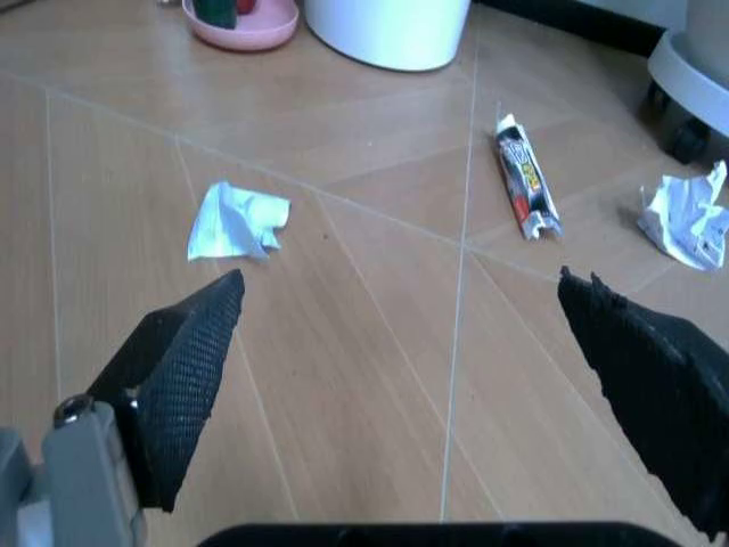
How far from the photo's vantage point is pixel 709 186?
47.9 centimetres

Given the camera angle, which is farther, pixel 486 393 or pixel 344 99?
pixel 344 99

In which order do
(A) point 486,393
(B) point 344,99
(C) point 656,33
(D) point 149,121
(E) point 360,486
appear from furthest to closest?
(C) point 656,33 → (B) point 344,99 → (D) point 149,121 → (A) point 486,393 → (E) point 360,486

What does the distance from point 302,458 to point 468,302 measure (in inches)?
8.94

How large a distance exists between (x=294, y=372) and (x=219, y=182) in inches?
7.94

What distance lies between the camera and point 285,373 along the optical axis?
0.340m

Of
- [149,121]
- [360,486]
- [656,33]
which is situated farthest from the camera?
[656,33]

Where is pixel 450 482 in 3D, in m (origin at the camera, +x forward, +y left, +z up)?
(0.311, -0.075, -0.130)

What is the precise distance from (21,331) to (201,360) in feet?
1.158

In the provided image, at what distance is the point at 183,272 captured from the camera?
38.3 centimetres

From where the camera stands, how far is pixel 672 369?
0.256ft

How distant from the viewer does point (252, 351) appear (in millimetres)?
347

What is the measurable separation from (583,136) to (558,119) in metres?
0.053

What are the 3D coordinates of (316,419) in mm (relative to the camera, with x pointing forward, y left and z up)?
(322, 40, -93)

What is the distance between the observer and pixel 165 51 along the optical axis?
24.51 inches

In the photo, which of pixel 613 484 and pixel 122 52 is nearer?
pixel 613 484

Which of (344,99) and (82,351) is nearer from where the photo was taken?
(82,351)

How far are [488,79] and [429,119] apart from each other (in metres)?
0.219

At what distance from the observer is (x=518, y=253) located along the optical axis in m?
0.479

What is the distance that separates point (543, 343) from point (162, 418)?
1.349 ft

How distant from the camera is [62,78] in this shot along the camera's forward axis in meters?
0.537

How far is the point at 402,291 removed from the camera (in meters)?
0.414

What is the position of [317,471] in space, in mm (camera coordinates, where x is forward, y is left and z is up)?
(299, 37, -118)
